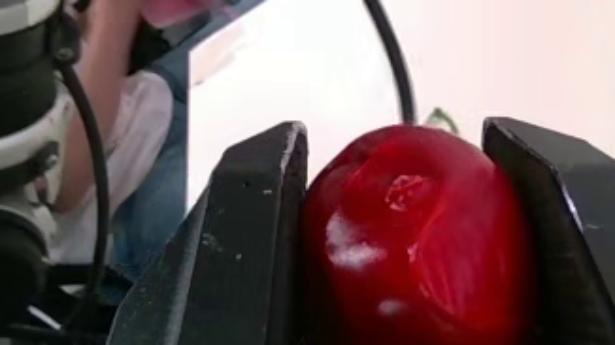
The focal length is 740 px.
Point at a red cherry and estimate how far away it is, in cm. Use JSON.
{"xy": [417, 247], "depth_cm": 7.2}
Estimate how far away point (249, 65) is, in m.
0.605
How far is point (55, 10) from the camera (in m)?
0.242
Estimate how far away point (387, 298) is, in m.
0.071
